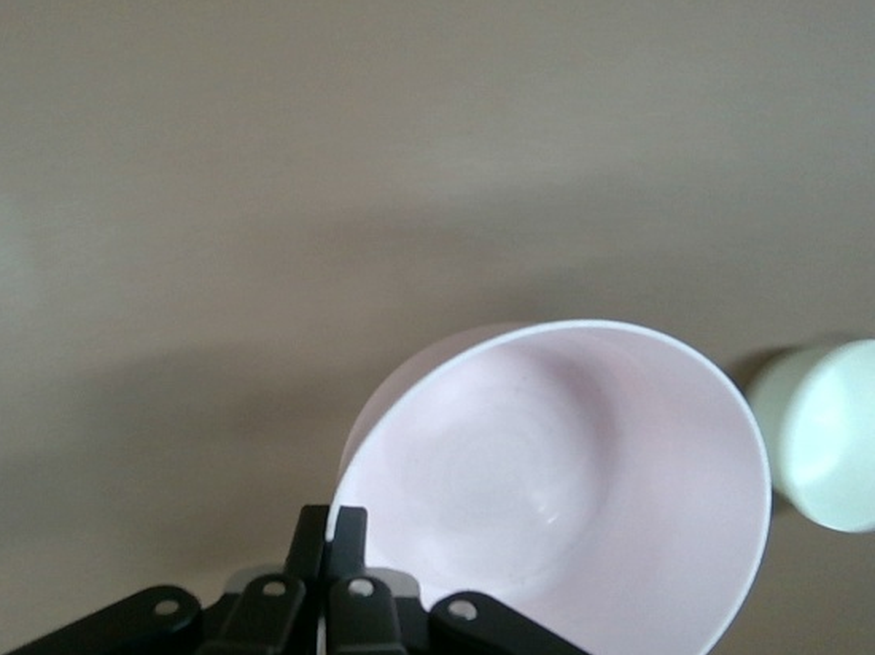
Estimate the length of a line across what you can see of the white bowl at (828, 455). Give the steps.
Physical size ≈ 10.5 cm
Edges: (809, 347), (809, 519)
Apparent size = 519 − 347 = 172 px
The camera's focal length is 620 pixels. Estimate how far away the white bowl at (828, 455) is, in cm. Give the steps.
Depth = focal length × physical size ÷ apparent size = 620 × 10.5 ÷ 172 = 37.8 cm
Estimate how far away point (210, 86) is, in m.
0.31
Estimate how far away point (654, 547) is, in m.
0.18
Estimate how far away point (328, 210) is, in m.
0.33
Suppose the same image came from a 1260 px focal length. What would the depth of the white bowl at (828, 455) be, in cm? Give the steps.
Depth = focal length × physical size ÷ apparent size = 1260 × 10.5 ÷ 172 = 76.9 cm
